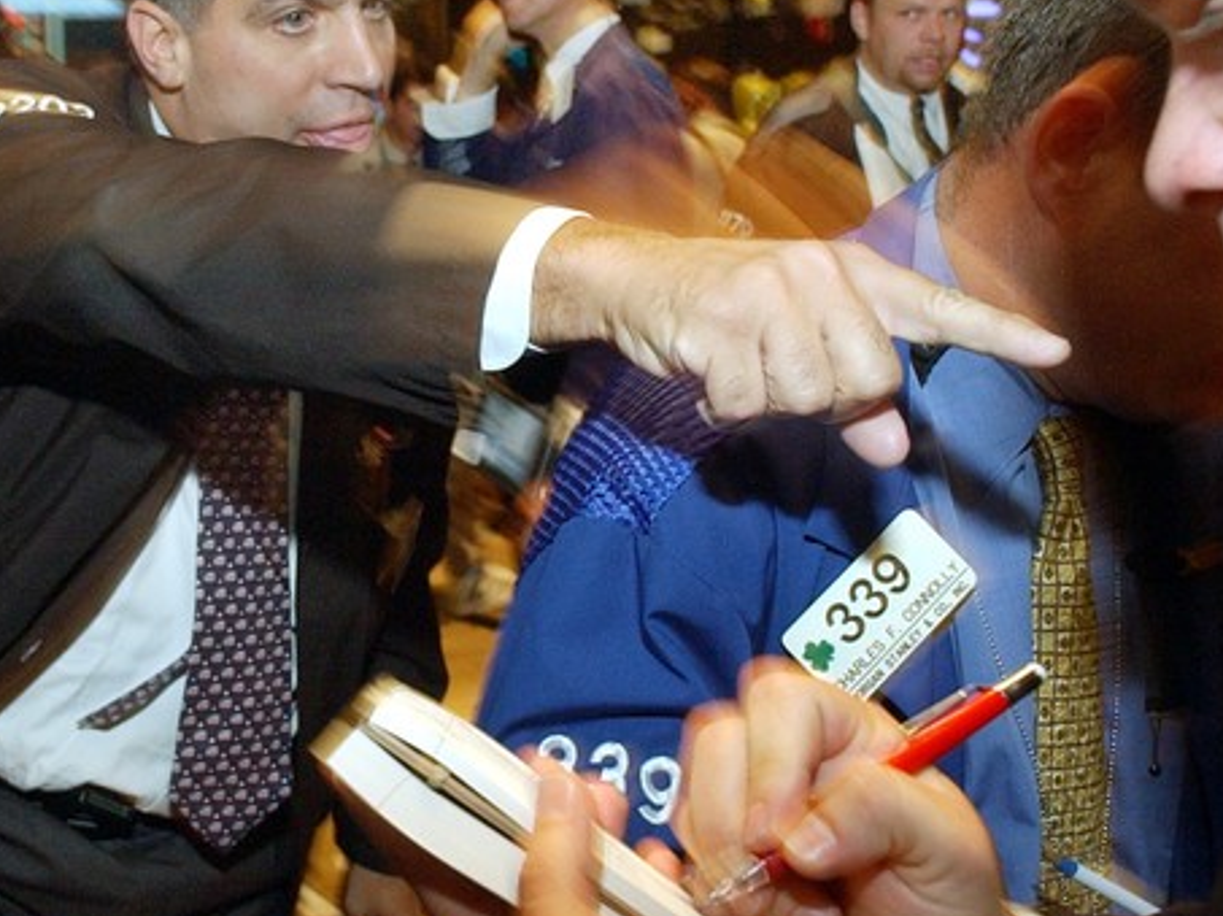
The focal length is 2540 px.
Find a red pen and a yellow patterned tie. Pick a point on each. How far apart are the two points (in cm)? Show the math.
Red pen: at (908, 757), depth ~ 92.3 cm
Yellow patterned tie: at (1067, 676), depth ~ 107.9 cm
Offset across the image ~ 8.3 cm
Depth offset = 107.9 - 92.3 = 15.6 cm
Distance = sqrt(offset across the image**2 + depth offset**2) = sqrt(8.3**2 + 15.6**2) = 17.7 cm
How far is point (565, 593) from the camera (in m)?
0.996
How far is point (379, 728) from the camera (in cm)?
79.3
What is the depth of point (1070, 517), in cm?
110.3
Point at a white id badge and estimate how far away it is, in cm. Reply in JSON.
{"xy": [881, 606], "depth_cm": 99.4}
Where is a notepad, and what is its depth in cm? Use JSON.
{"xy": [498, 825], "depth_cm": 82.0}
